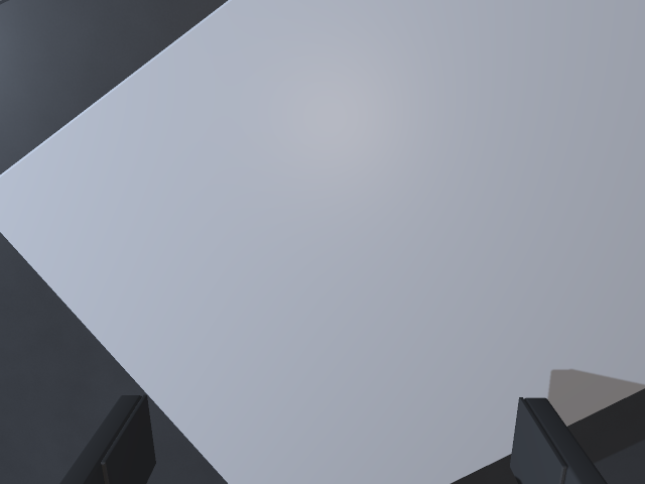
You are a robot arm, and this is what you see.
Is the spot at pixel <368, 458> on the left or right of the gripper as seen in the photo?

Right.

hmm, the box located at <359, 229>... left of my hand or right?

Right.

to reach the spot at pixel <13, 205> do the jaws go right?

No.

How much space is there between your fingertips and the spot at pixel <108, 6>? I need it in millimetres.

192 mm.

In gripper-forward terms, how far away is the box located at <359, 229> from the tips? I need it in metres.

0.069 m.

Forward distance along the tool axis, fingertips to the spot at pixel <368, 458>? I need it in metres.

0.072 m.

